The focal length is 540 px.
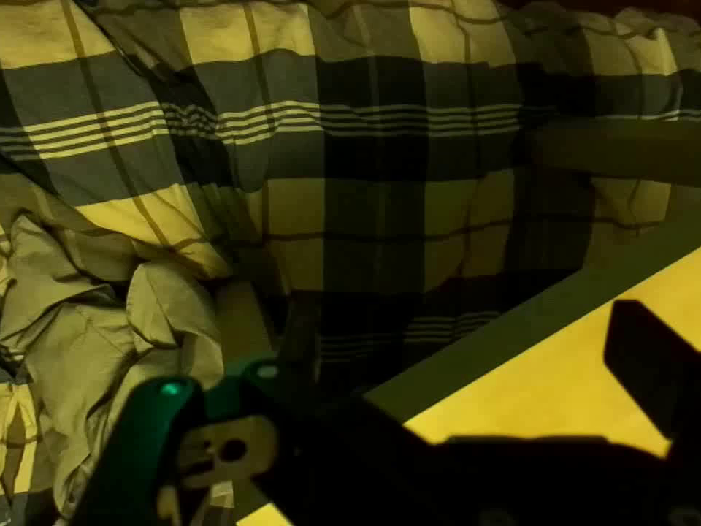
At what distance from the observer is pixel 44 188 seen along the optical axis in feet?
2.025

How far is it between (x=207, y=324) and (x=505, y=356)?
39.6cm

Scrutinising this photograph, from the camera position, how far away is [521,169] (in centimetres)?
77.5

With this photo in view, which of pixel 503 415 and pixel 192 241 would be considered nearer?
pixel 503 415

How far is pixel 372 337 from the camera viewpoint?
77.6cm

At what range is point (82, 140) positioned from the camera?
0.602 m

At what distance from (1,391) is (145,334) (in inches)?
8.18

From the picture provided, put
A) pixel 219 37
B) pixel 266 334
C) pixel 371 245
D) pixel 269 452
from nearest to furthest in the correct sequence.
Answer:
1. pixel 269 452
2. pixel 266 334
3. pixel 219 37
4. pixel 371 245

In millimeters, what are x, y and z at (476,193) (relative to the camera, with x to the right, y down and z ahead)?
(179, -98, 760)

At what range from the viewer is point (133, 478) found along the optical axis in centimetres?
8.5

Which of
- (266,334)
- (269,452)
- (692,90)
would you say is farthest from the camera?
(692,90)

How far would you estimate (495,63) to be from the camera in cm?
73.4

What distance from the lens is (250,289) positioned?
0.687 meters

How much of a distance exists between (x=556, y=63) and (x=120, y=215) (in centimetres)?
62.1

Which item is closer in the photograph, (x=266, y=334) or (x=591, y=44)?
(x=266, y=334)

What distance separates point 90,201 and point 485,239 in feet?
1.726

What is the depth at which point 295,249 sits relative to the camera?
71.9 cm

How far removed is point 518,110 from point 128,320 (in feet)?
1.911

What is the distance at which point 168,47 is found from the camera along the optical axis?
0.622 m

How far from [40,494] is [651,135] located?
874 mm

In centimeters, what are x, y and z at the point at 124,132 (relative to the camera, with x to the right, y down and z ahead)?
(-25.5, -14.8, 61.1)

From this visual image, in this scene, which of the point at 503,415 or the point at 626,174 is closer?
the point at 503,415

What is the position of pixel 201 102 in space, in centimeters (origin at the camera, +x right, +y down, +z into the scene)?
(-17.6, -19.0, 64.0)
